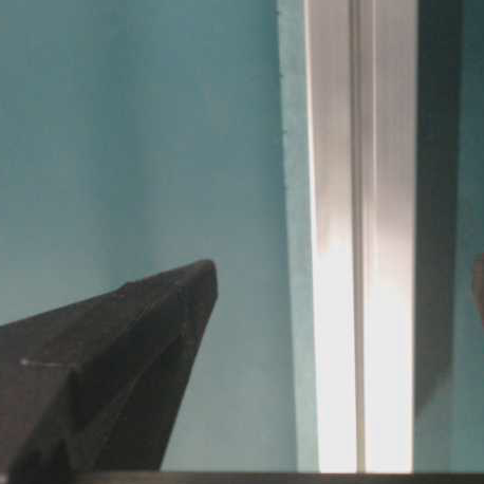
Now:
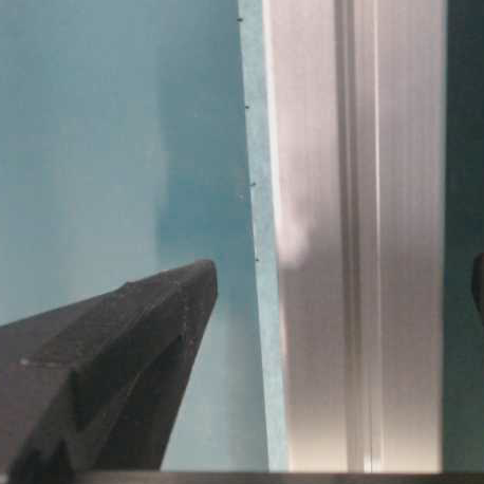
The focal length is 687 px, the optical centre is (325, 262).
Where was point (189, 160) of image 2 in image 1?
[239, 115]
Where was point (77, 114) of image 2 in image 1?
[159, 81]
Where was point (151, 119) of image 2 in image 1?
[212, 86]
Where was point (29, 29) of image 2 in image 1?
[126, 19]
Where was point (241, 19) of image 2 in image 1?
[278, 12]
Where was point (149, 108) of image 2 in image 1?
[211, 77]
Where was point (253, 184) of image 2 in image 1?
[285, 134]
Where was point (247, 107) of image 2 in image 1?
[282, 77]
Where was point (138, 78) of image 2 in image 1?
[204, 56]
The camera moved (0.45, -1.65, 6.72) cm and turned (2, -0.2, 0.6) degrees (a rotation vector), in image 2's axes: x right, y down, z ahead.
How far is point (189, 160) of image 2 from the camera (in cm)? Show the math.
In image 1: (239, 115)
Lens distortion: small
Corrected for the turn = (239, 115) rotated by (-2, 0.2, -0.6) degrees = (241, 141)
Parallax in x = 241 - 189 = 52 px
Pixels from centre = 241 - 325 = -84 px
Depth = (focal length * move right - pixels from centre * move ahead) / parallax = (687 * 0.45 - (-84) * 6.72) / 52 = (309.15 - (-564.48)) / 52 = 873.63 / 52 = 16.8 cm
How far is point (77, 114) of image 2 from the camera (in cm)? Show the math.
In image 1: (159, 81)
Lens distortion: small
Corrected for the turn = (159, 81) rotated by (-2, 0.2, -0.6) degrees = (161, 108)
Parallax in x = 161 - 77 = 84 px
Pixels from centre = 161 - 325 = -164 px
Depth = (focal length * move right - pixels from centre * move ahead) / parallax = (687 * 0.45 - (-164) * 6.72) / 84 = (309.15 - (-1102.08)) / 84 = 1411.23 / 84 = 16.8 cm
